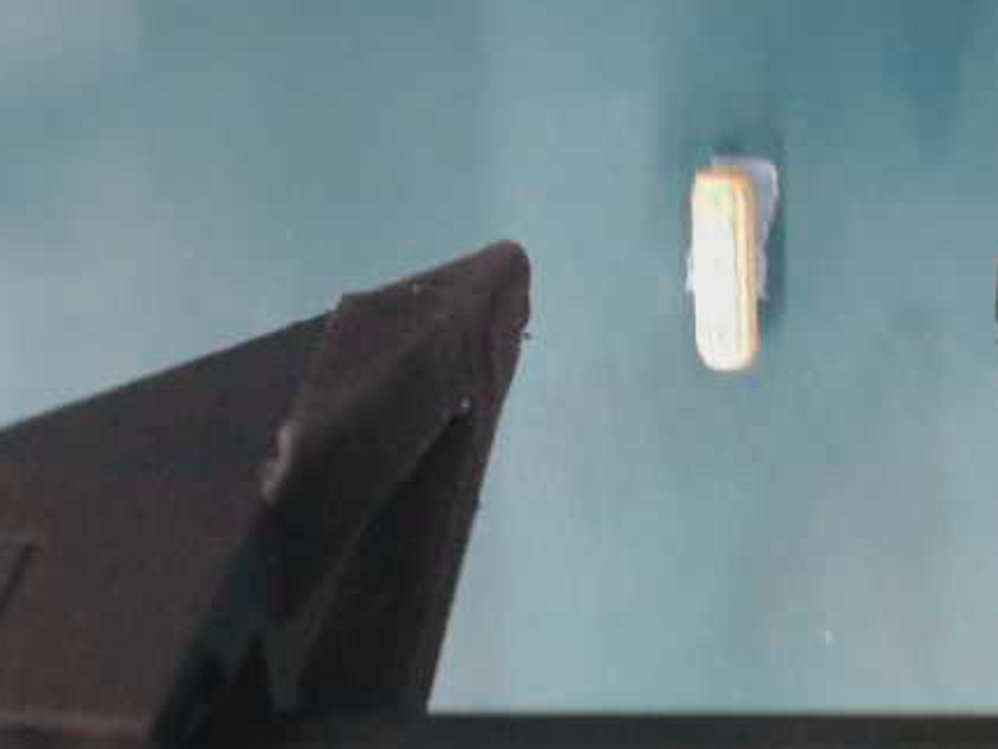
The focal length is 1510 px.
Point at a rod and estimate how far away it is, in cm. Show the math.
Position in the image: (726, 264)
Endpoints: (728, 373), (736, 157)
Span in pixels = sqrt((736 - 728)^2 + (373 - 157)^2) = 216 px
True span: about 2.7 cm
Distance from the camera = focal length * true span / span in pixels = 1510 * 2.7 / 216 = 18.9 cm
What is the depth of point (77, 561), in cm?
8.1
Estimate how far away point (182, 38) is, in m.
0.18
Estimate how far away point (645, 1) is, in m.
0.18
